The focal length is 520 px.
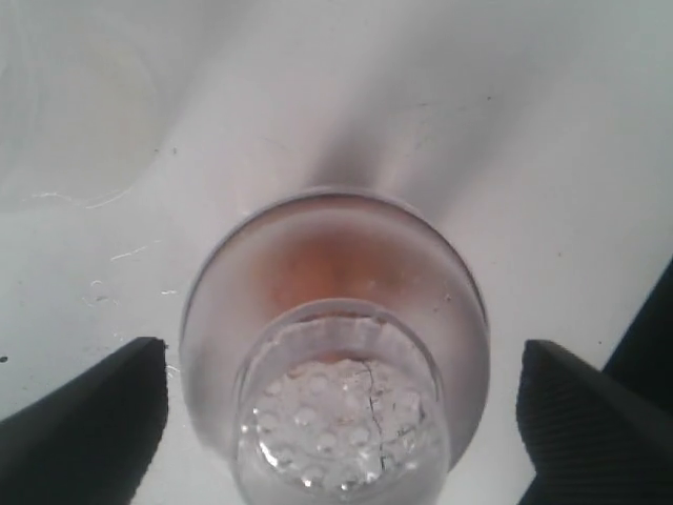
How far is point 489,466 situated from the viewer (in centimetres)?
30.7

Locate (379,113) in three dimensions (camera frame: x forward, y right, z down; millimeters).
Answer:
(289, 24, -65)

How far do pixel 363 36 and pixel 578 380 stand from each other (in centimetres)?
23.4

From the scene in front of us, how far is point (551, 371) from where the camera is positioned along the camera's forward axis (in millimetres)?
103

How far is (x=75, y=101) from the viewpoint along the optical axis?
29.2 cm

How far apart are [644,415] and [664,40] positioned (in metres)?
0.271

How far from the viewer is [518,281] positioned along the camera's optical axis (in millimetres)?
296

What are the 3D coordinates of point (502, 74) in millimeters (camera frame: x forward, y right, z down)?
(286, 91, -85)

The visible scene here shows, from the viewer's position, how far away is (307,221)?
5.91 inches

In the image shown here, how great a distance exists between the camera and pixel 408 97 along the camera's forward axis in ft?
0.944

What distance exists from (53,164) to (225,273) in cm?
19.9

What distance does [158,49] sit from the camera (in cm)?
28.8

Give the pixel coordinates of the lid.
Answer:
(337,411)

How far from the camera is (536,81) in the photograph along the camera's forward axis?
286 millimetres

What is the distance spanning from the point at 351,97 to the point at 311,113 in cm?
2.4

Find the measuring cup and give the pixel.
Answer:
(331, 263)
